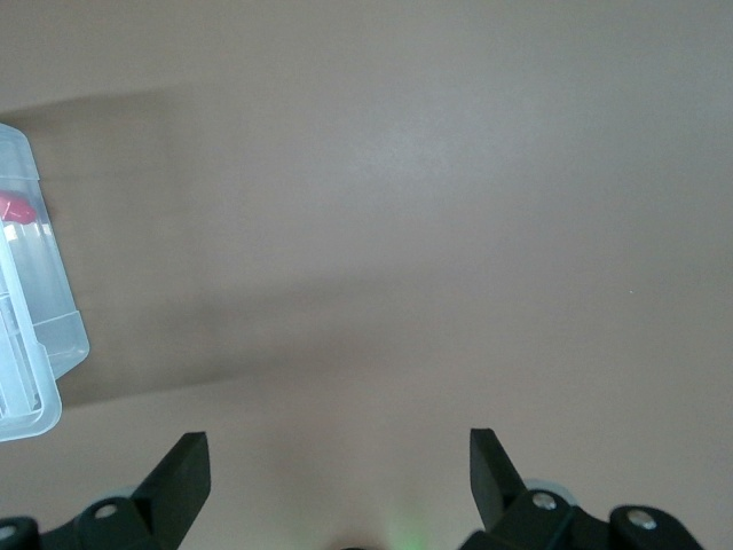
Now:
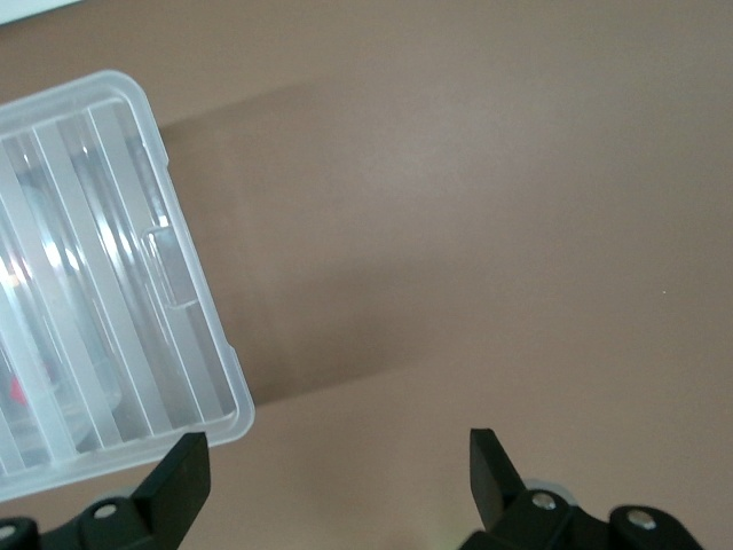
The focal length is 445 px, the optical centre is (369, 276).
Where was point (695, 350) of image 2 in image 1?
[653, 345]
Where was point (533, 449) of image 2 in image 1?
hidden
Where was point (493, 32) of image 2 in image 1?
[489, 20]
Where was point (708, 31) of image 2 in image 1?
[690, 42]
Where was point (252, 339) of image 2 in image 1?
[226, 303]
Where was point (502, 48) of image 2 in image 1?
[497, 36]
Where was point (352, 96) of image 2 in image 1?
[347, 68]
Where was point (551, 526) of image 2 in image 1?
on the gripper
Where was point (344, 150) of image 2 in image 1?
[334, 121]
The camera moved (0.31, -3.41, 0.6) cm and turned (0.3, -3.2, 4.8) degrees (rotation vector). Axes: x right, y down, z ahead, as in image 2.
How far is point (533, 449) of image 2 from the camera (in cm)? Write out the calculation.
Match in image 1: hidden, so can't triangulate
Estimated depth: about 65.0 cm
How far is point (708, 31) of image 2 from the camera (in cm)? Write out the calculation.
Match in image 1: (690, 42)
Lens distortion: small
Corrected for the turn = (690, 42) rotated by (-0.3, 3.2, -4.8) degrees = (706, 7)
Shift in y = 7 - 31 = -24 px
Pixels from centre = 7 - 276 = -269 px
Depth = (focal length * move down - pixels from centre * move ahead) / shift = (445 * (-3.41) - (-269) * 0.6) / (-24) = (-1517.45 - (-161.4)) / (-24) = -1356.05 / (-24) = 56.5 cm
